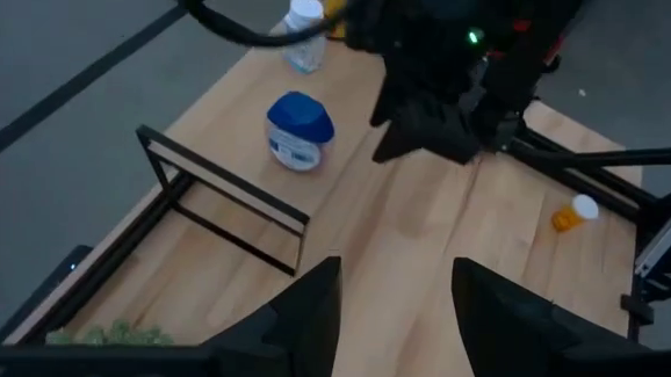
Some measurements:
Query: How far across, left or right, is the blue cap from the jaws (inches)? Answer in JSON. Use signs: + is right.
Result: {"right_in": -3.2}
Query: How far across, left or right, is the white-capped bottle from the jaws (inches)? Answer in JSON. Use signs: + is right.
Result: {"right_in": -3.7}
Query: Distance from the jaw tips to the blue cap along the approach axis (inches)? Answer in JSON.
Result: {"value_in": 11.3}
